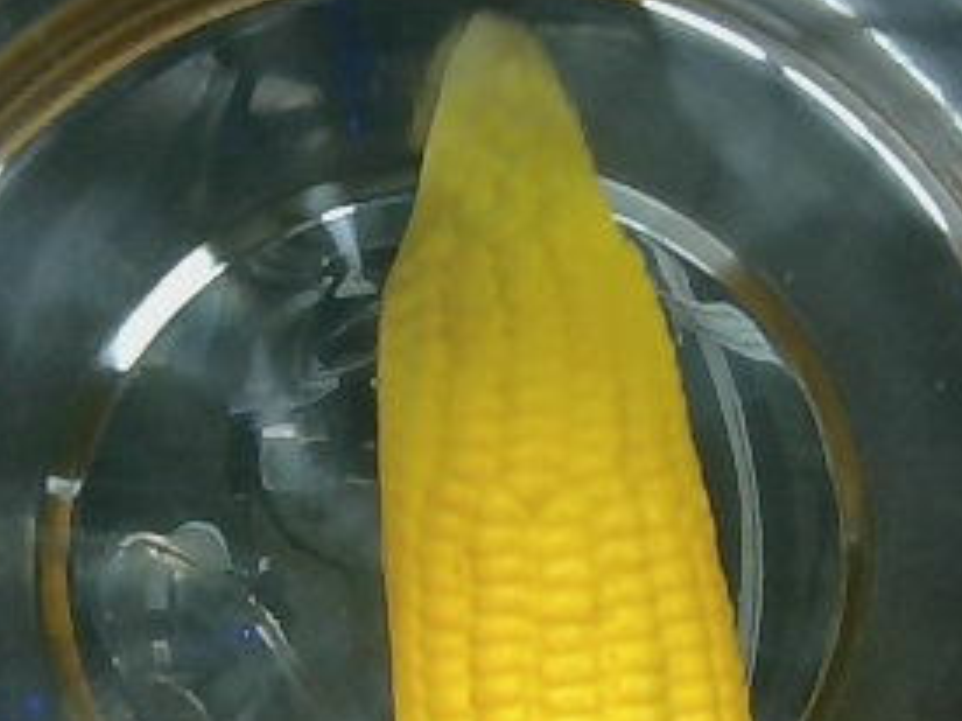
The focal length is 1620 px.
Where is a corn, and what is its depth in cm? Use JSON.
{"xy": [561, 621], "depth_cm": 20.5}
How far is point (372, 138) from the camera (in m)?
0.251
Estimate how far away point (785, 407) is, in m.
0.270
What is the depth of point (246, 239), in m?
0.262
